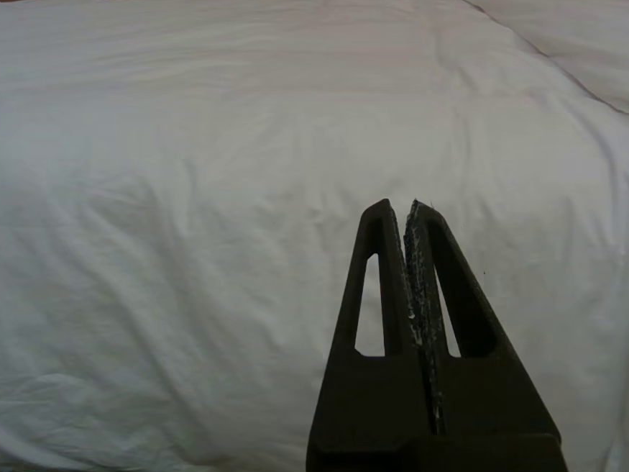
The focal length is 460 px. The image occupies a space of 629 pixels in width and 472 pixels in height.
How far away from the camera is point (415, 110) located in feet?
1.771

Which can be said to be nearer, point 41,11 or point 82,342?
point 82,342

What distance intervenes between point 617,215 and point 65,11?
120.9 cm

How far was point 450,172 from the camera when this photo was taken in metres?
0.462

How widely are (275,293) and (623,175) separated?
365mm

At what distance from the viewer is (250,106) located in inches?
22.63

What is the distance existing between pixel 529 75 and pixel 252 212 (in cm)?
44.5

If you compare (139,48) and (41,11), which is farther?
(41,11)

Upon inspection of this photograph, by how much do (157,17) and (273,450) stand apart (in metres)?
0.993

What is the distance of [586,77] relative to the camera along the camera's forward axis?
59.7 cm

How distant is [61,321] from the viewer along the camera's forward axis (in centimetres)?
50.8

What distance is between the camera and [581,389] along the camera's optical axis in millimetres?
449

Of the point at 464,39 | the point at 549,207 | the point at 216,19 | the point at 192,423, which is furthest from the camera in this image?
the point at 216,19

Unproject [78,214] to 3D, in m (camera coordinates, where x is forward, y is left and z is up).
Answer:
(0.495, 0.233, 0.021)

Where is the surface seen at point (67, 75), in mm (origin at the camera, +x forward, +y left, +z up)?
(693, 341, 224)

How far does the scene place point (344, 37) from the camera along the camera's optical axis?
92.4 centimetres

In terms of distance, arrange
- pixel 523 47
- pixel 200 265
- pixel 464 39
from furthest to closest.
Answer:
pixel 464 39
pixel 523 47
pixel 200 265

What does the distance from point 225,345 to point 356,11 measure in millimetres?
1005

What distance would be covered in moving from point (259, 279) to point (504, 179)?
26.4 cm

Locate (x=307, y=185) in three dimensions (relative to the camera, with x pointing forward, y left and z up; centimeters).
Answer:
(48.2, 0.6, 5.2)

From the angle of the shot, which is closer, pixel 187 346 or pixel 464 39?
pixel 187 346

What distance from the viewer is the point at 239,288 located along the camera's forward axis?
478 mm

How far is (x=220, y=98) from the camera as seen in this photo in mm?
605
